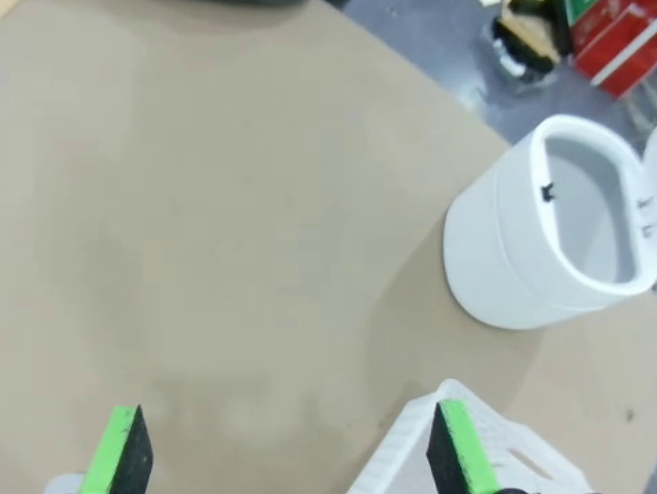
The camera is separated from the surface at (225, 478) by 13.0 inches.
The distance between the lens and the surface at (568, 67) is 75.7 inches.
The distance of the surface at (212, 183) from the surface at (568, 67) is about 80.4 inches.
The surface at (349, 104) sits 17.9 inches from the camera.
